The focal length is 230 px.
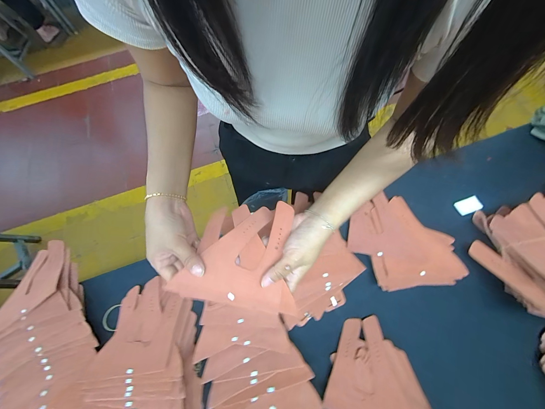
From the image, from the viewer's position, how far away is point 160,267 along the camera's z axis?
1.031 ft

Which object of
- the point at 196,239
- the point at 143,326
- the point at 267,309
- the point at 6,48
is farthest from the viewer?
the point at 6,48

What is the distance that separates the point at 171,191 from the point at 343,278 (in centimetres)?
34.6

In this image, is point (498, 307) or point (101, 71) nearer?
point (498, 307)

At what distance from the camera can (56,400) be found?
0.389 m

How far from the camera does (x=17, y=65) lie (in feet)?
5.451

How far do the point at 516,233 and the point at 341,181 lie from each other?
38.0 cm

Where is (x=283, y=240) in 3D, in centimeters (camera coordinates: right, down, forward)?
(1.5, 5.2, 33.4)

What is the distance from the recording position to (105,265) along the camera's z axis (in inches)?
49.35

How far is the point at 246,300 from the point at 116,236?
1331 millimetres

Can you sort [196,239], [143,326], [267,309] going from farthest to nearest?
[143,326], [196,239], [267,309]

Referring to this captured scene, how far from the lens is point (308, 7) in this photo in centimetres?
17.0

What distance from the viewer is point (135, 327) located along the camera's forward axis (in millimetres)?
429

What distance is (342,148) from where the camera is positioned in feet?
1.366

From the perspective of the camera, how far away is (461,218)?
1.697 ft

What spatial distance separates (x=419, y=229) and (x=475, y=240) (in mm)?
111

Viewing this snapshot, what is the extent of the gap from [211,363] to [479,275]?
543 mm

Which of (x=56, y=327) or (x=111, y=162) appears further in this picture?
(x=111, y=162)

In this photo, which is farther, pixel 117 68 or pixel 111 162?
pixel 117 68

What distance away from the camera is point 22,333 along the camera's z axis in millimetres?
418

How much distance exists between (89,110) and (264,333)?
200.5 centimetres

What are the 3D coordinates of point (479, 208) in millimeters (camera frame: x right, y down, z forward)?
(459, 10, 513)

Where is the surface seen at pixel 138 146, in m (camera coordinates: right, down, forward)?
(-0.932, -0.402, 1.605)
